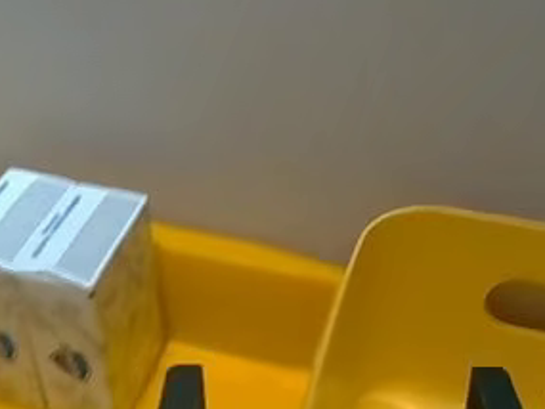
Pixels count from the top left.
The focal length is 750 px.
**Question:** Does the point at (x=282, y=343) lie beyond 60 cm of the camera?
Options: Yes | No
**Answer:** No

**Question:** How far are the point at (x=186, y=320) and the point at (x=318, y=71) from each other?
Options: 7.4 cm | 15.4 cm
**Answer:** 15.4 cm

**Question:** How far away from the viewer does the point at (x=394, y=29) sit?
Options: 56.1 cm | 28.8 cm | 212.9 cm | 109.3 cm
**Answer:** 28.8 cm

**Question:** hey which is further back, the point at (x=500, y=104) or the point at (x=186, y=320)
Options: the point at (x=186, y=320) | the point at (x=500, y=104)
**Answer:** the point at (x=186, y=320)

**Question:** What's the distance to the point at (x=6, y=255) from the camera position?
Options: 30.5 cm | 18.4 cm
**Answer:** 30.5 cm

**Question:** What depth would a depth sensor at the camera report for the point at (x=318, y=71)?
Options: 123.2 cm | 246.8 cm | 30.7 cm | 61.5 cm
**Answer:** 30.7 cm

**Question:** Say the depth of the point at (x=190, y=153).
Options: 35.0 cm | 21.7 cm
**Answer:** 35.0 cm

